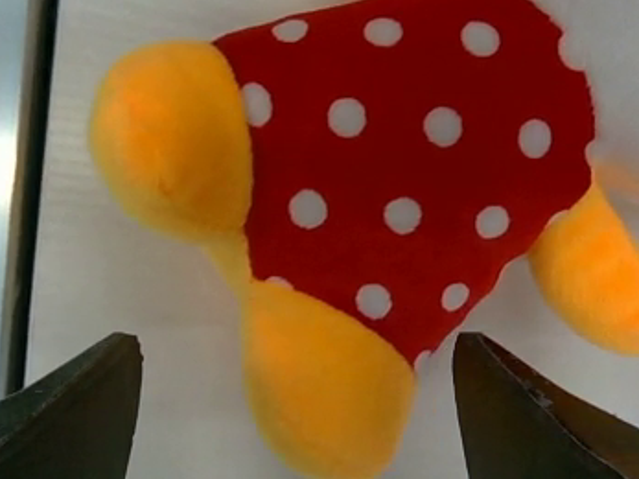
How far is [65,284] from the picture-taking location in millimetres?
185

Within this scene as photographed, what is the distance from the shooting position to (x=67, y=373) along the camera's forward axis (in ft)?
0.386

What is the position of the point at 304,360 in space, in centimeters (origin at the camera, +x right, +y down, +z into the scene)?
(-0.3, 2.4, 14.5)

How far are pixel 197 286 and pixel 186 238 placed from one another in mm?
54

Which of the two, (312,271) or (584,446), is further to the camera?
(312,271)

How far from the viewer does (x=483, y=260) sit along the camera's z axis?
0.152m

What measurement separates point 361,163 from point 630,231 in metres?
0.123

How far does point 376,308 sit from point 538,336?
0.092 m

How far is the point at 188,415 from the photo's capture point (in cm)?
19.4

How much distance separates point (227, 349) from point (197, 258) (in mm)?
26

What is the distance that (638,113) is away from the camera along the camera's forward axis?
0.149 m

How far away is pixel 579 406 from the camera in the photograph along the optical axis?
105mm

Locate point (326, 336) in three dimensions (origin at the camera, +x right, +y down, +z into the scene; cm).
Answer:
(0.1, 2.0, 14.5)

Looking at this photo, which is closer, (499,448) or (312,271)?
(499,448)

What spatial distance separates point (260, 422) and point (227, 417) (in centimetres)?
4.9

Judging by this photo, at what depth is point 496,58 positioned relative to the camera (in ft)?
0.476

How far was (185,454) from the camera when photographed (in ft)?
0.637

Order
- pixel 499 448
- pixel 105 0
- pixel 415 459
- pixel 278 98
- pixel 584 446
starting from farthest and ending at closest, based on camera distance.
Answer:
pixel 415 459 > pixel 105 0 > pixel 278 98 > pixel 499 448 > pixel 584 446

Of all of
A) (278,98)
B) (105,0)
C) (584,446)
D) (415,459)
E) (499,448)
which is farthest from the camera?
(415,459)

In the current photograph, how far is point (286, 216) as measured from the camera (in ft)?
0.465

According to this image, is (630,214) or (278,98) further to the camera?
(630,214)

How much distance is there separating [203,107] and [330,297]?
4.5 centimetres

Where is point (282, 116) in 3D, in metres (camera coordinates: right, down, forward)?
(-0.007, -0.023, 0.139)
